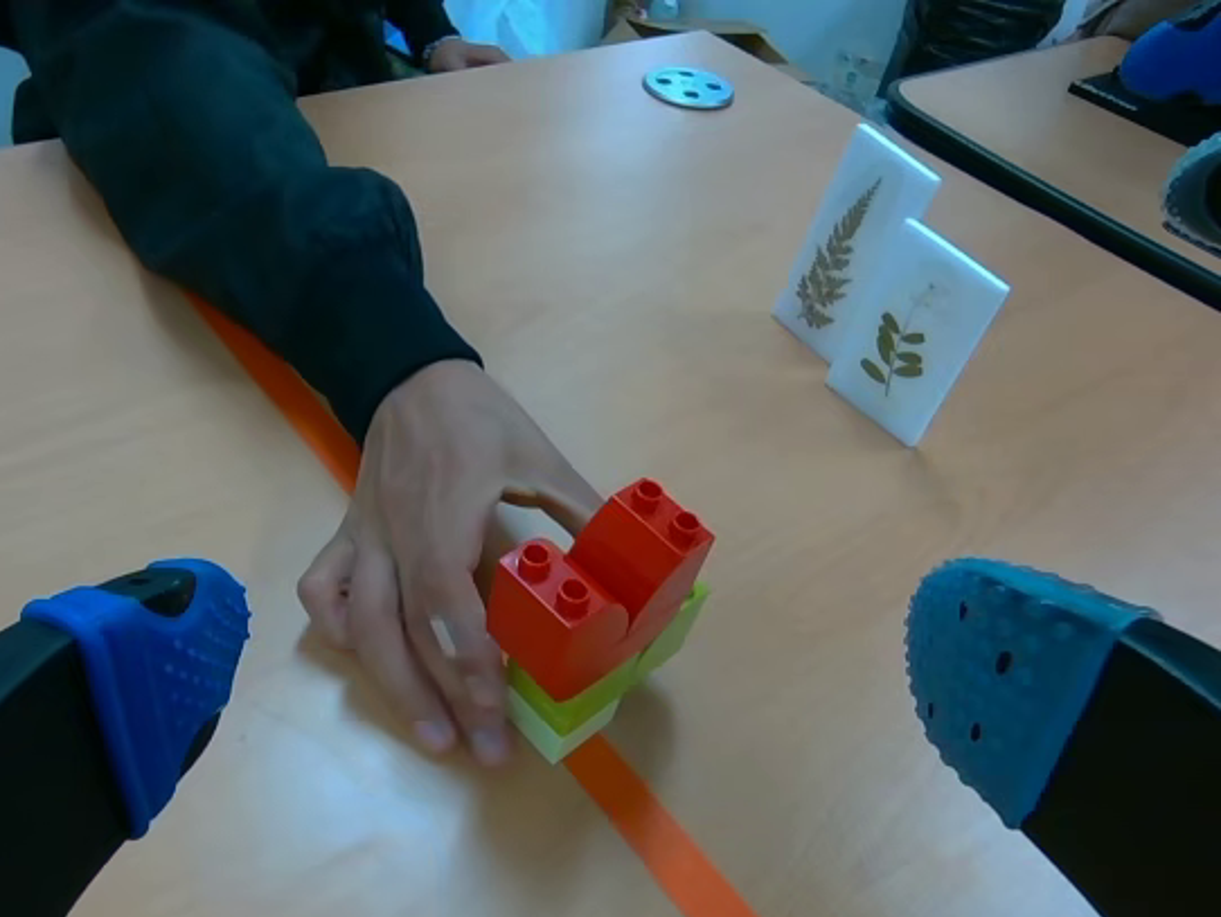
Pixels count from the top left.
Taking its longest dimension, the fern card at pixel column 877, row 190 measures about 0.105 m.
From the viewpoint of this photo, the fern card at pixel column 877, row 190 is 0.420 m away.
